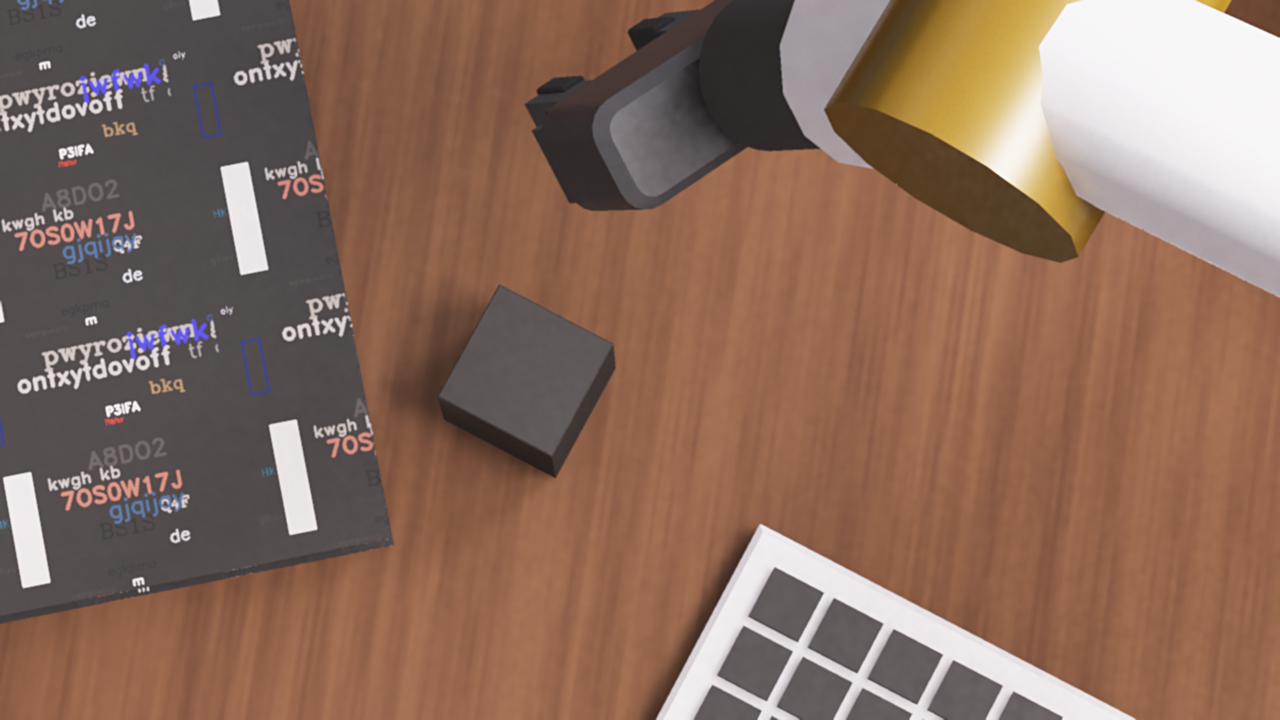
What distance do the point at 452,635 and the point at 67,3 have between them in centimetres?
21.6

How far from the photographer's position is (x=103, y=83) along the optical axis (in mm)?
1407

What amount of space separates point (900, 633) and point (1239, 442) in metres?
0.116

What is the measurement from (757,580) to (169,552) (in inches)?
6.60

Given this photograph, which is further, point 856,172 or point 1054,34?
point 856,172

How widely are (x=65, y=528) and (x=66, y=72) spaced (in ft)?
0.440

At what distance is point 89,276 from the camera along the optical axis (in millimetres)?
1396

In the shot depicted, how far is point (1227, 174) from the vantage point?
1047 millimetres

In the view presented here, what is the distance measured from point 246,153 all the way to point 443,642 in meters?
0.153

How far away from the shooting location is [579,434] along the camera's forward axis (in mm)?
1398

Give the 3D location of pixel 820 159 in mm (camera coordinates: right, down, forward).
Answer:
(53, -59, 1414)

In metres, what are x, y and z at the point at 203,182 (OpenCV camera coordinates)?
(-0.126, -0.051, 1.401)

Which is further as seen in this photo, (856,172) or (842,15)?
(856,172)

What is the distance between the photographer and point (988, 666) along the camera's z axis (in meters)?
1.371

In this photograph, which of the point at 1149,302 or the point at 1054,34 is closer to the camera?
the point at 1054,34

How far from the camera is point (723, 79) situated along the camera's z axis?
3.943 ft

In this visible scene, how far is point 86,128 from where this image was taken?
1405mm

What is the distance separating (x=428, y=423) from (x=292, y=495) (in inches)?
1.83

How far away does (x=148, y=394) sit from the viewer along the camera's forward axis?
54.70 inches

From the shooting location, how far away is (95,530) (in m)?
1.382

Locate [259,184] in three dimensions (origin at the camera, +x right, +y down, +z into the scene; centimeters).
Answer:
(-11.0, -5.1, 140.1)
